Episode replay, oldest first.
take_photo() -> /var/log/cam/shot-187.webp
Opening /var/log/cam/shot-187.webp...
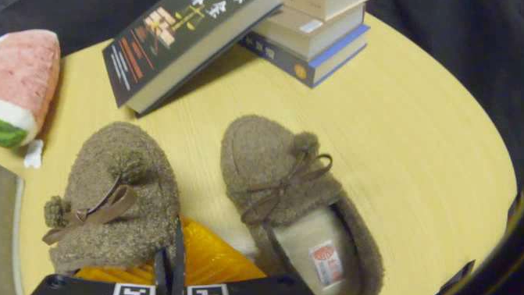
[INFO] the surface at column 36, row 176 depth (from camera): 9 inches
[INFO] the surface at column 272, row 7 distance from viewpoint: 11 inches
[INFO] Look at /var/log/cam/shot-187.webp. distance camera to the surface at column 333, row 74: 14 inches
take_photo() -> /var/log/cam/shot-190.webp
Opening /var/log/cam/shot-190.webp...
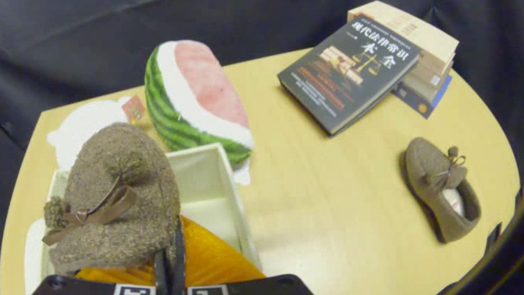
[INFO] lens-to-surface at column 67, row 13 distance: 15 inches
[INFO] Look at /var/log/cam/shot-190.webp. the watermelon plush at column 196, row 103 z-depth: 13 inches
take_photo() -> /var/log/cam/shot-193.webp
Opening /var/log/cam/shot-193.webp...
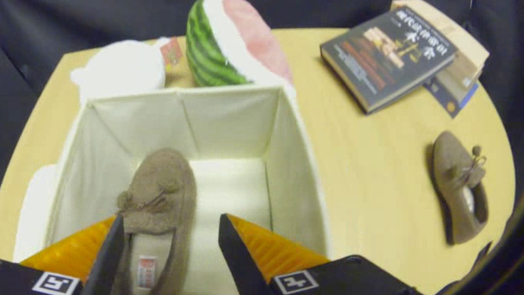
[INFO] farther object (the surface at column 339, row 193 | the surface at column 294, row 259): The surface at column 339, row 193
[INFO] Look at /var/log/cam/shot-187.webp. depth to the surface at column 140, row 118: 12 inches
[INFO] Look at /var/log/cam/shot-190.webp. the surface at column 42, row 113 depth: 20 inches
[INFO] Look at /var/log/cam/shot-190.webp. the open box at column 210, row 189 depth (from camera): 13 inches
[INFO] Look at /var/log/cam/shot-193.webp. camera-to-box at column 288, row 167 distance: 9 inches
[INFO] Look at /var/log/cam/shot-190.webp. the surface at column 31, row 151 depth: 16 inches
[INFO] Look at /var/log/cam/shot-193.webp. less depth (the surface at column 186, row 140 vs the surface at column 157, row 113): The surface at column 157, row 113
